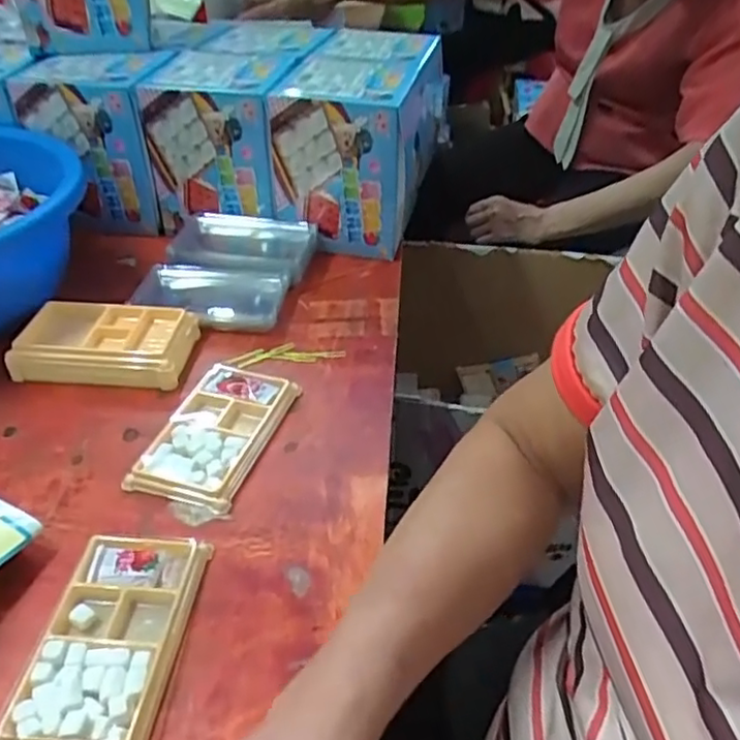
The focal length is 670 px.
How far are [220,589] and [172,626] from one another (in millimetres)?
40

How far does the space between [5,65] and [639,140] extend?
0.929m

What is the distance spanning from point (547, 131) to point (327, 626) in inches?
40.74

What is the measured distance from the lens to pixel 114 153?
2.322ft

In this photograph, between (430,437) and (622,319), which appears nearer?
(622,319)

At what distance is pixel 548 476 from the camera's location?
0.365 meters

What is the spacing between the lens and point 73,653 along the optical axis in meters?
0.366

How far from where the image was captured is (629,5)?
1.039m

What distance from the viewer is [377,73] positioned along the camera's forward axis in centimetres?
70.6

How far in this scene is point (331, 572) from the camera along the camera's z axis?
42.2cm

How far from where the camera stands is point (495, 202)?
1.061 meters

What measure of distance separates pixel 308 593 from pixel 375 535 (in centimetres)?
5.9

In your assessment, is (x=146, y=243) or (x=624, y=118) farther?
(x=624, y=118)

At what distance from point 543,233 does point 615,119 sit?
0.260m

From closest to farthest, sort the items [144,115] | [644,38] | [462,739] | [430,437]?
[462,739]
[144,115]
[430,437]
[644,38]

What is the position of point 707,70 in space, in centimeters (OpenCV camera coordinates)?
(47.1, -41.8, 93.2)

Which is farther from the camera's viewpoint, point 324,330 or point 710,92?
point 710,92

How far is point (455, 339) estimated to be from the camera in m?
1.141

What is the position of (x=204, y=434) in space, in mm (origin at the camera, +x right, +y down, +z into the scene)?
(-124, 48, 499)

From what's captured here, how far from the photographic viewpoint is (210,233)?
74.0 cm

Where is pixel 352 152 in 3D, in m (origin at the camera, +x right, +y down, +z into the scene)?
(-0.017, -0.215, 0.659)

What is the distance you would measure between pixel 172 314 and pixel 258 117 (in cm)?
22.4

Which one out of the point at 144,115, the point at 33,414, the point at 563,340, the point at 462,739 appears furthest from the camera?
the point at 144,115
